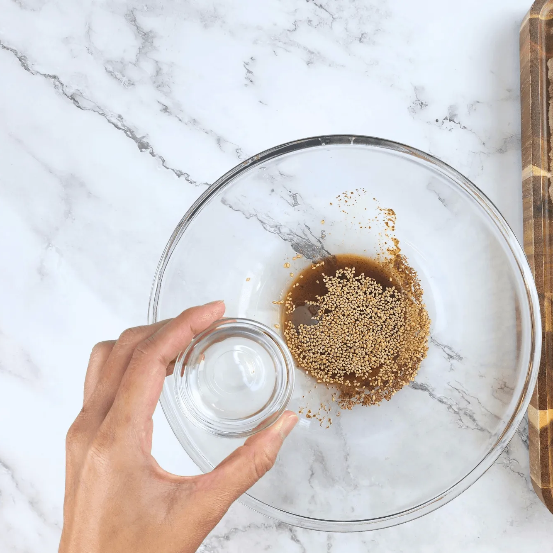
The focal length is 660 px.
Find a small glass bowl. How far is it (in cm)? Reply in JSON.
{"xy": [234, 378], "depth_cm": 39.3}
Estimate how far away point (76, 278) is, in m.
0.464
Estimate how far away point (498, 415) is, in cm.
41.1
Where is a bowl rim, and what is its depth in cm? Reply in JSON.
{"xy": [529, 297], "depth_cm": 39.6}
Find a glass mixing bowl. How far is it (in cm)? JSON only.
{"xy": [457, 305], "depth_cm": 41.9}
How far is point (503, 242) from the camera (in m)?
0.399
